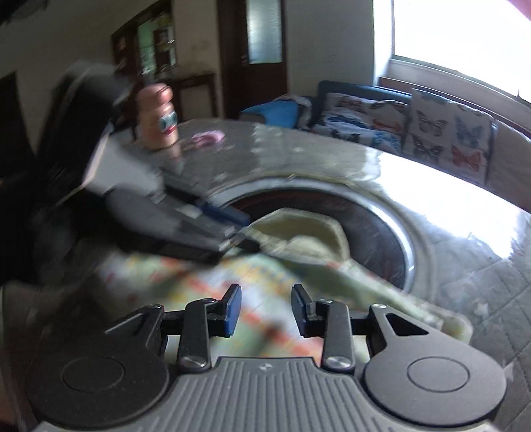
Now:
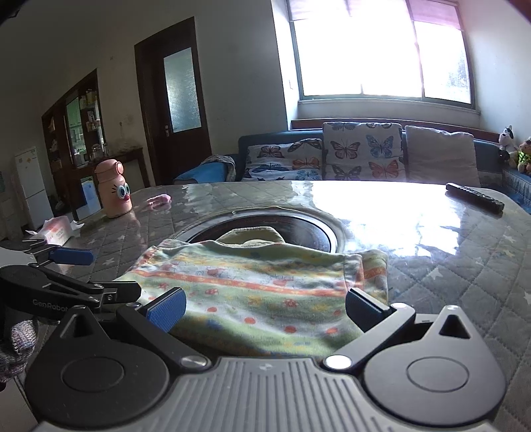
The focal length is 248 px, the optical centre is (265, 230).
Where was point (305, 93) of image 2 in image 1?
[396, 52]
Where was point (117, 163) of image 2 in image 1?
[162, 91]
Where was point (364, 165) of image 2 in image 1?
[446, 147]
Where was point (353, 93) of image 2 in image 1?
[448, 67]
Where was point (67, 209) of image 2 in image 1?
[127, 125]
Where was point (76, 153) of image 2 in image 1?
[145, 72]
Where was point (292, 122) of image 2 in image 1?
[379, 78]
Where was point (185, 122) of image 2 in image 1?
[264, 54]
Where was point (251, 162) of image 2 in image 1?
[328, 109]
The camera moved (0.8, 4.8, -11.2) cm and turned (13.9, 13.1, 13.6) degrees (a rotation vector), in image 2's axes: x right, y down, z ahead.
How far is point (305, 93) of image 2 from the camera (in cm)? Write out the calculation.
Match in image 1: (396, 52)
Lens distortion: too large to triangulate
Depth ~ 246.6 cm
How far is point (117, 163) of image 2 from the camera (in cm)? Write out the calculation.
Match in image 1: (162, 91)
Lens distortion: too large to triangulate
Depth ~ 54.8 cm
